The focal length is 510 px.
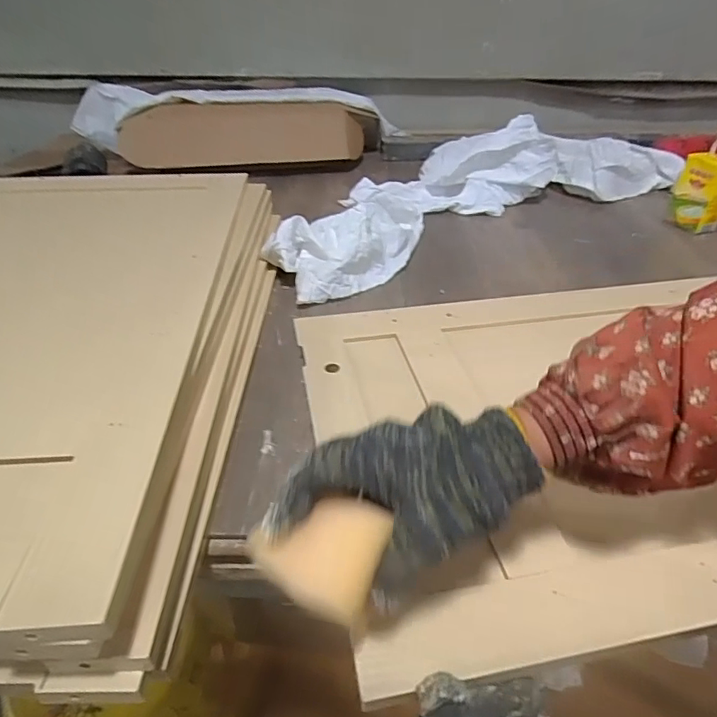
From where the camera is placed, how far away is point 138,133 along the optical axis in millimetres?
982

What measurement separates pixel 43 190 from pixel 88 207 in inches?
2.57

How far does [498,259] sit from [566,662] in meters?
0.54

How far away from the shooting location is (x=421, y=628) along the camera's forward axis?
0.30 meters

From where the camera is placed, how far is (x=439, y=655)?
294mm

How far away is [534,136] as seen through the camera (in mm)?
855

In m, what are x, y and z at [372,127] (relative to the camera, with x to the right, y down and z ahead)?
(0.030, -0.503, 1.120)

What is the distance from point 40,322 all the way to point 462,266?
2.041ft

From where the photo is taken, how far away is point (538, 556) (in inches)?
13.45

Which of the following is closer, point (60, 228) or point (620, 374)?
point (620, 374)

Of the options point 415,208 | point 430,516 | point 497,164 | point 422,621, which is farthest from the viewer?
point 497,164

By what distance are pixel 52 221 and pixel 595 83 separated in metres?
1.22

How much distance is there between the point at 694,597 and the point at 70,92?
1.53 metres

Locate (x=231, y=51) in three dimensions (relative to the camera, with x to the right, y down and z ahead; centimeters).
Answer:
(-34.0, -82.4, 137.7)

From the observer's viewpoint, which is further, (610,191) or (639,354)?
(610,191)

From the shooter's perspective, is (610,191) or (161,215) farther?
(610,191)

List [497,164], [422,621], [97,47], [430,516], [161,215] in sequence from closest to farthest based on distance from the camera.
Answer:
[430,516]
[422,621]
[161,215]
[497,164]
[97,47]

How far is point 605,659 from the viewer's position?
295mm

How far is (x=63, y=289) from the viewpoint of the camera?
2.483ft

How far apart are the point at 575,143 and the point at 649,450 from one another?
0.92 meters

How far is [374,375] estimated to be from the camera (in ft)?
1.67

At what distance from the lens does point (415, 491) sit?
267mm

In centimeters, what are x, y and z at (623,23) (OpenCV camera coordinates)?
(58.2, -73.6, 112.9)
